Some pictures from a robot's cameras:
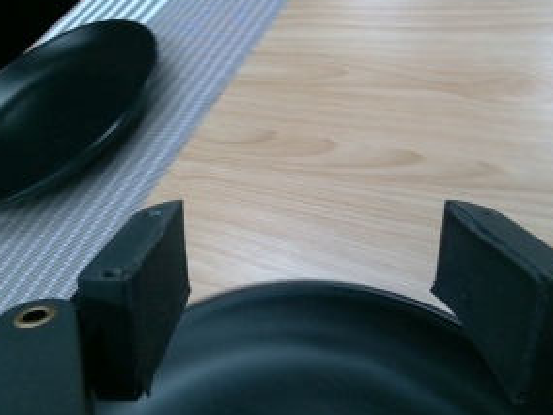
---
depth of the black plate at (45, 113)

Looks like 0.360 m.

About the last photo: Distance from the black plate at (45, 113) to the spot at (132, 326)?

Looks like 0.353 m.

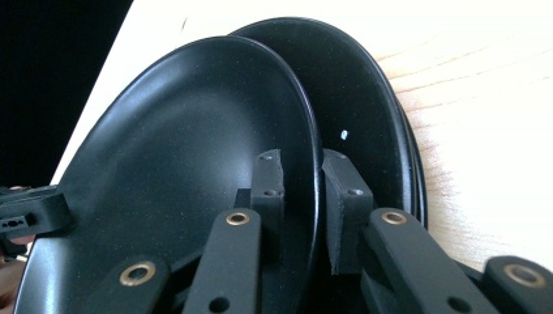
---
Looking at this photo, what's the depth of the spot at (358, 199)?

0.071 m, roughly.

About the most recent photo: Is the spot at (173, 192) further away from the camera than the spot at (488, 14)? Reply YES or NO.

YES

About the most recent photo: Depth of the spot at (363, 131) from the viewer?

That's 0.095 m.

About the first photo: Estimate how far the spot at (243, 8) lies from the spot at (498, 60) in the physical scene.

My estimate is 0.224 m.

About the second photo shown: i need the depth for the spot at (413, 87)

The camera is 0.129 m from the spot at (413, 87).

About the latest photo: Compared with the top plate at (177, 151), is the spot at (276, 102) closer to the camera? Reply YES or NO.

YES

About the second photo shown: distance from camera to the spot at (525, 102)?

Looks like 0.100 m.

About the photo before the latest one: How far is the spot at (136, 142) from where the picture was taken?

Its depth is about 0.306 m.

